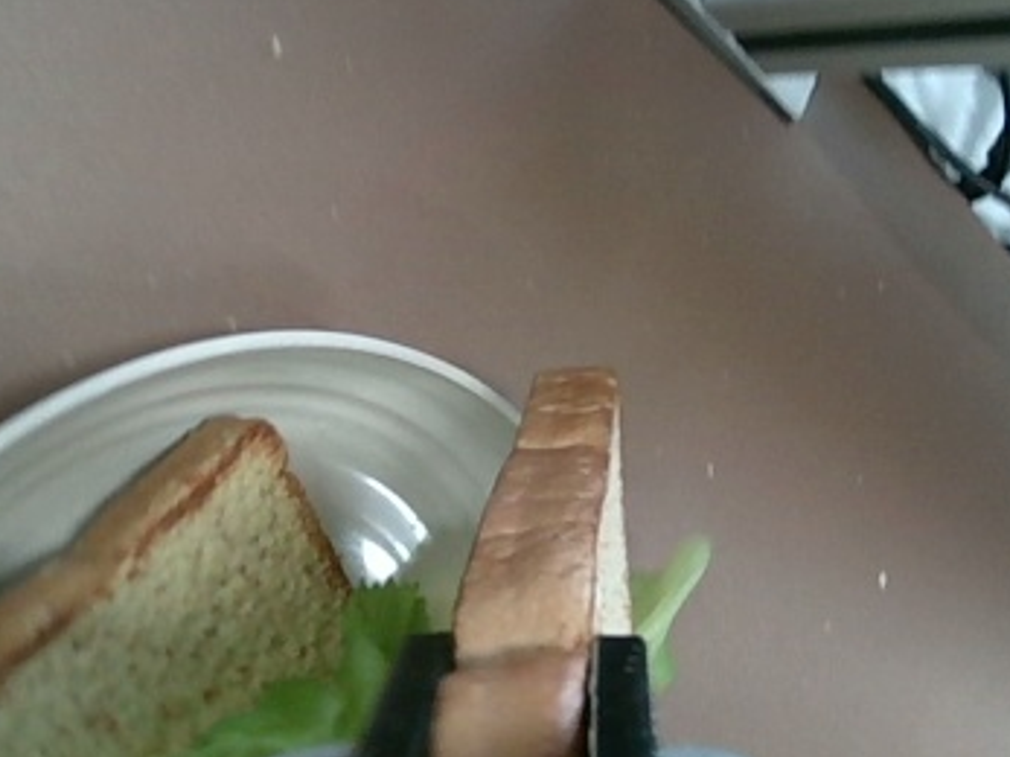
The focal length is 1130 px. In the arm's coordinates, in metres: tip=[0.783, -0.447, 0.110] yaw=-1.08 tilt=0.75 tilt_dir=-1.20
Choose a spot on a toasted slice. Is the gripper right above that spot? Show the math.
Toasted slice: pixel (199, 589)
Spot straight below the gripper: (248, 531)
Offset right in the picture ≈ -0.011 m
Offset up in the picture ≈ -0.009 m
Picture right, in the arm's axes = (cos(yaw), sin(yaw)) = (cos(-1.08), sin(-1.08)) = (0.471, -0.882)
Picture up, in the arm's axes = (-sin(yaw), cos(yaw)) = (0.882, 0.471)
Move = offset right · picture right + offset up · picture up = -0.011 · (0.471, -0.882) + (-0.009) · (0.882, 0.471) = (-0.013, 0.005) m
New position = tip + move = (0.783, -0.447) + (-0.013, 0.005) = (0.770, -0.442) m
Length of the move = √((-0.013)² + 0.005²) = 0.014 m
Lined up (within 0.02 m)? 0.014 < 0.02, so yes
